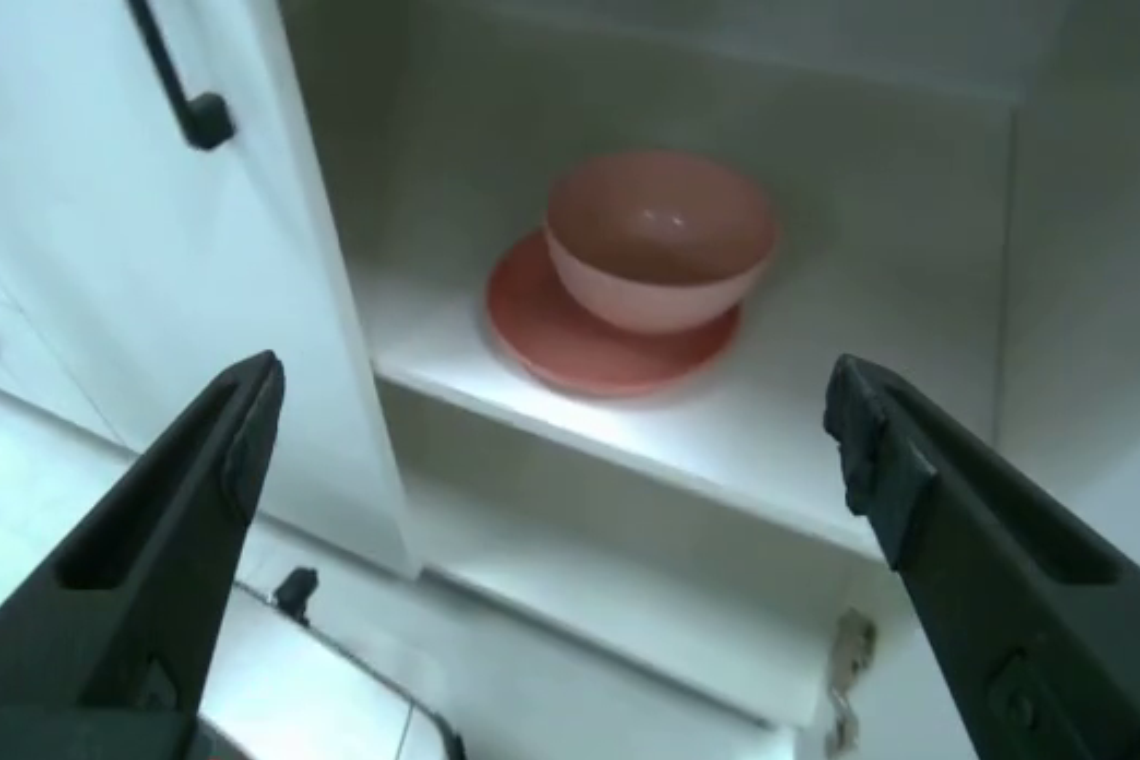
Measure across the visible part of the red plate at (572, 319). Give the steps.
Real size ≈ 14.4 cm
Opposite edges: (488, 288), (699, 367)
Size in the image = √((699 - 488)² + (367 - 288)²) = 225 px
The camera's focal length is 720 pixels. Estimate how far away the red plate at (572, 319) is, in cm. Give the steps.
Distance from the camera = focal length × real size / size in the image = 720 × 14.4 / 225 = 46.1 cm
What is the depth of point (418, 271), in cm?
50.6
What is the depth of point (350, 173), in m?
0.573
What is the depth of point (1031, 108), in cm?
54.7
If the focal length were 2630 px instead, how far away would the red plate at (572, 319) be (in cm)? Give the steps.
Distance from the camera = focal length × real size / size in the image = 2630 × 14.4 / 225 = 168.3 cm
